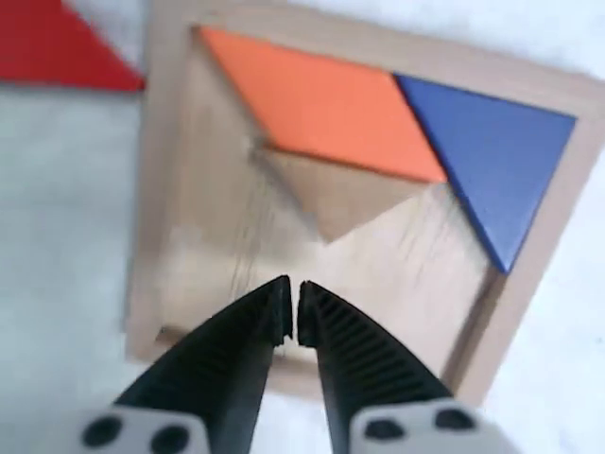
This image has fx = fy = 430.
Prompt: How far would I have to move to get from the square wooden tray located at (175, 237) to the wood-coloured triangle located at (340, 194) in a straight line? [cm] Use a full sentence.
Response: Measured point to point, the square wooden tray located at (175, 237) and the wood-coloured triangle located at (340, 194) are 5.8 cm apart.

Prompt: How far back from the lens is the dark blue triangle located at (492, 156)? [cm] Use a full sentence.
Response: The dark blue triangle located at (492, 156) sits 12.3 cm from the camera.

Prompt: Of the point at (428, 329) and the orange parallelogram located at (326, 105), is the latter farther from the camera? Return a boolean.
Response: False

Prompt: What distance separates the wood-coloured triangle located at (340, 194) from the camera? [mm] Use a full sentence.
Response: In camera coordinates, the wood-coloured triangle located at (340, 194) has a depth of 133 mm.

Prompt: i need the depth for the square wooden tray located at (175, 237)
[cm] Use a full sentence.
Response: From the viewpoint of this photo, the square wooden tray located at (175, 237) is 14.6 cm away.

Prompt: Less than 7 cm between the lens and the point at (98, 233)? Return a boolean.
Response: False

